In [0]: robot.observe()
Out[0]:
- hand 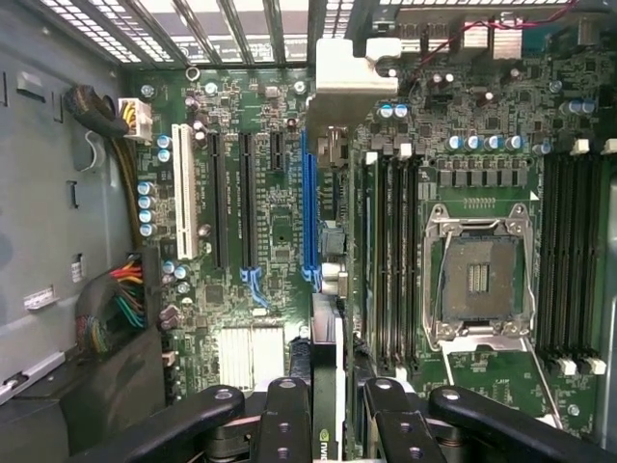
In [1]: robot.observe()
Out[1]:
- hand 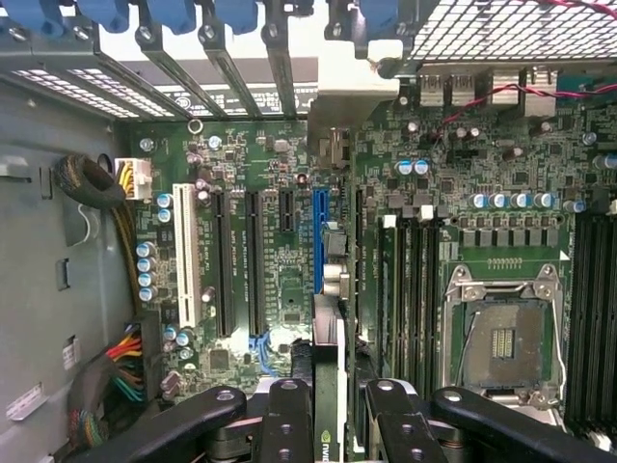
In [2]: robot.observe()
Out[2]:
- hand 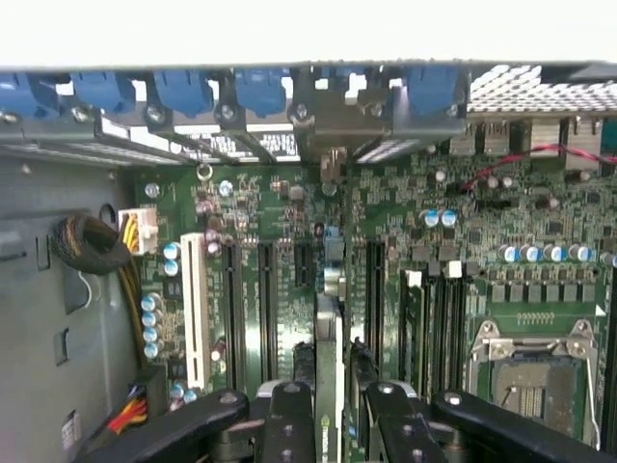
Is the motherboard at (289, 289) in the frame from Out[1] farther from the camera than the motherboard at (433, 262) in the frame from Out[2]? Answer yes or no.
Yes
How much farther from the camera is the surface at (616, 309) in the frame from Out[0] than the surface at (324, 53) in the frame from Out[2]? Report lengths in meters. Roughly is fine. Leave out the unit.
0.19
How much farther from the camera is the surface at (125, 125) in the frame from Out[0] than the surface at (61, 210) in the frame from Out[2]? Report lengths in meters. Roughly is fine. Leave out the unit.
0.05
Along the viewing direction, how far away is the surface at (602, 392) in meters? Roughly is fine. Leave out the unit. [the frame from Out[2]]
0.23
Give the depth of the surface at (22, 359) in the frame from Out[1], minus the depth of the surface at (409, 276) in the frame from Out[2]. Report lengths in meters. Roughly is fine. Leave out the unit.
-0.05
